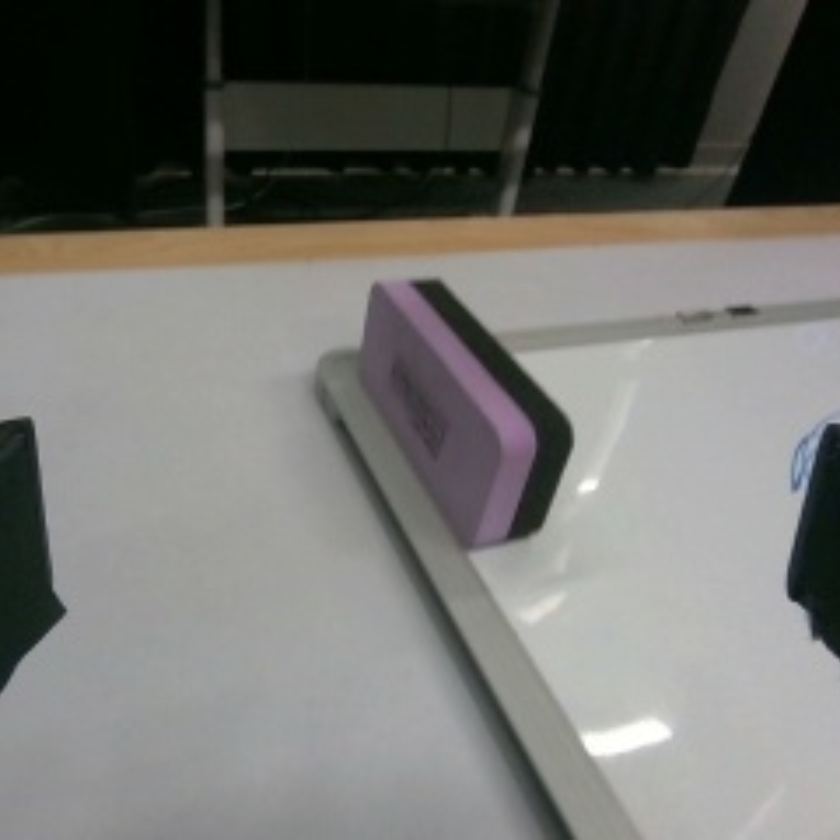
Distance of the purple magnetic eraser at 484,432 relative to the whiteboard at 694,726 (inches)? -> 4.1 inches
